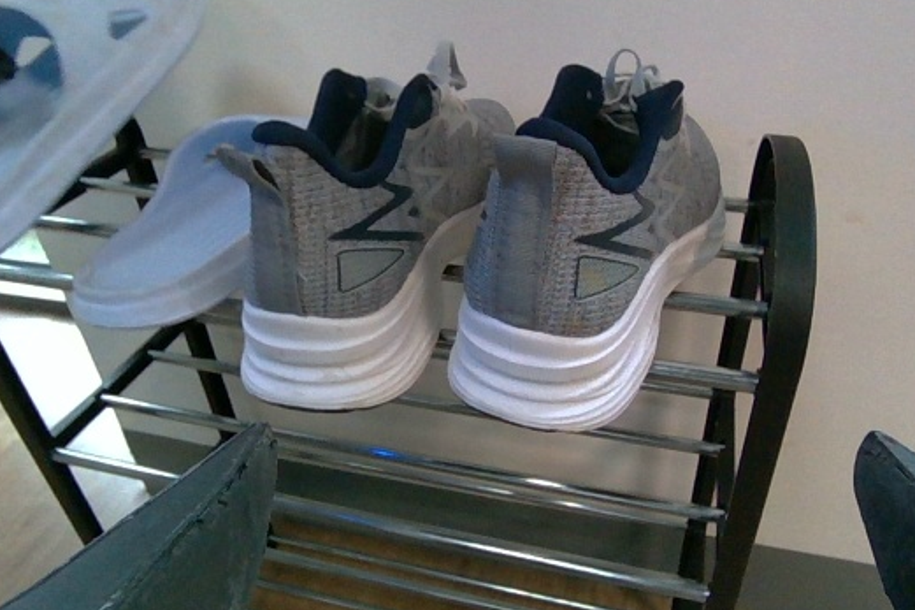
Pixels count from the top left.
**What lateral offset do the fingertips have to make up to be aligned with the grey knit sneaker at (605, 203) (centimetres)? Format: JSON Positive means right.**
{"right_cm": 2.6}

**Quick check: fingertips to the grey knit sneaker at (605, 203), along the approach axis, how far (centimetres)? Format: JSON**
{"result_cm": 16.4}

